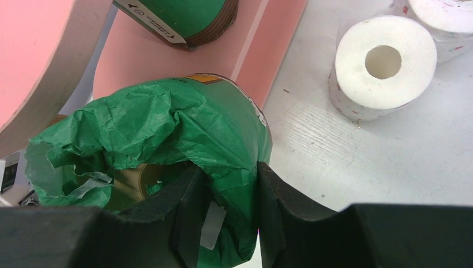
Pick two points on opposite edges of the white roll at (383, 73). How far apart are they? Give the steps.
Physical size ≈ 11.2 cm
Edges: (360, 22), (399, 108)
Size in the image = √((399 - 360)² + (108 - 22)²) = 94 px
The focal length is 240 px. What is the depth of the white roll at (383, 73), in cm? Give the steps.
Distance from the camera = focal length · physical size / size in the image = 240 · 11.2 / 94 = 28.6 cm
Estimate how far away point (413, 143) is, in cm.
36.0
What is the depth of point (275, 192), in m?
0.091
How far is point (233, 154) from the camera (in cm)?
11.0
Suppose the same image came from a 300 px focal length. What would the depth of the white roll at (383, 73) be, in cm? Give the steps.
Distance from the camera = focal length · physical size / size in the image = 300 · 11.2 / 94 = 35.7 cm
